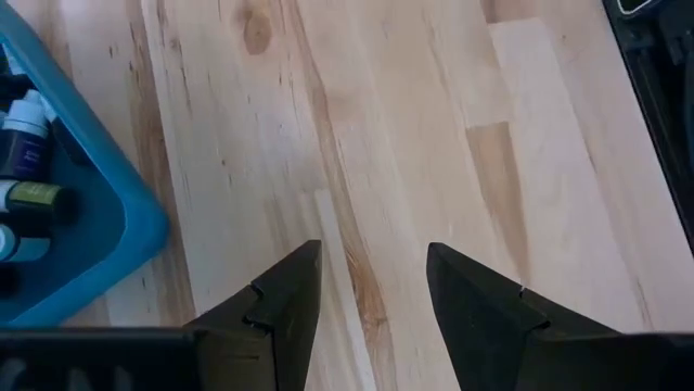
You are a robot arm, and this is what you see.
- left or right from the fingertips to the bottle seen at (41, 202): Left.
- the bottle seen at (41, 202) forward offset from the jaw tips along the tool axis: 0.067 m.
